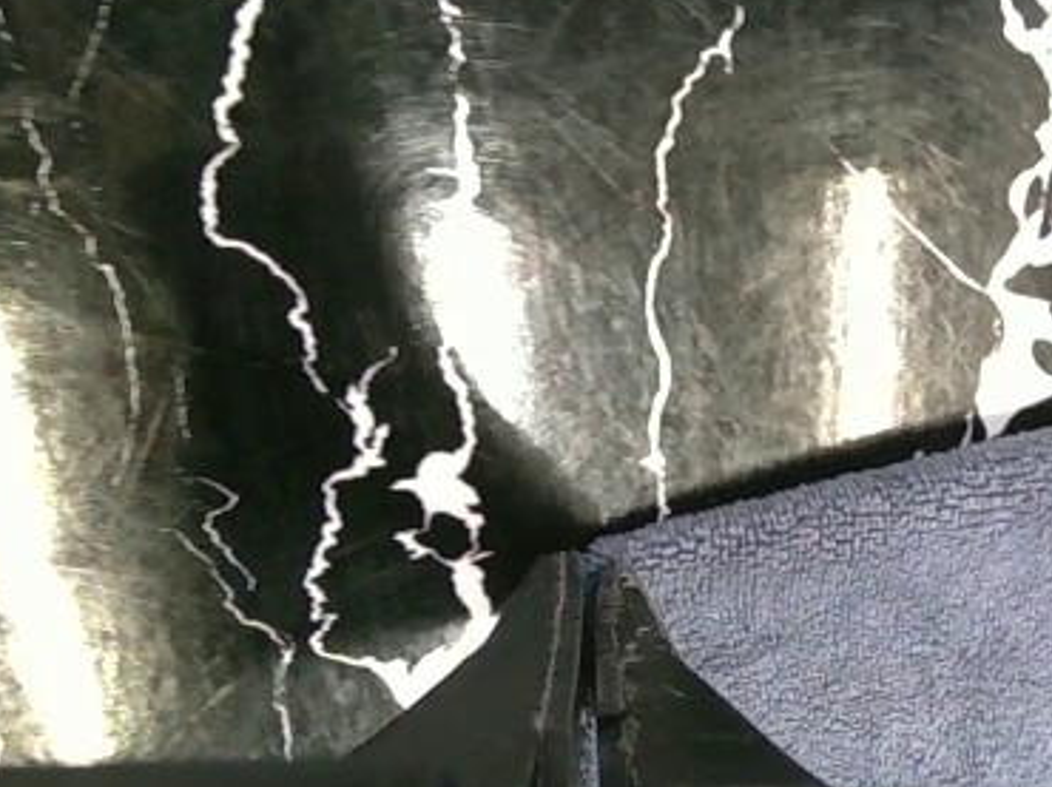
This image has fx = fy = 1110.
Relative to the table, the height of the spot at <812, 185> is 0.00 metres.
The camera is 0.13 metres above the table.
